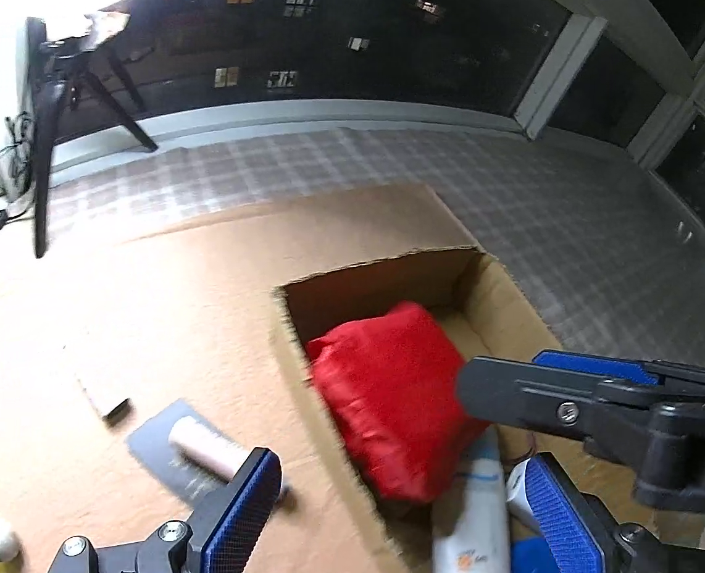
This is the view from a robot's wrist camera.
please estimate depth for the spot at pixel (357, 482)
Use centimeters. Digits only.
15.2

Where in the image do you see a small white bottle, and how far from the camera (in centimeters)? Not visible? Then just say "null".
(204, 444), 18.8 centimetres

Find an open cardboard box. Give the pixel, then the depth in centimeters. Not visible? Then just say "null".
(520, 303), 26.2 centimetres

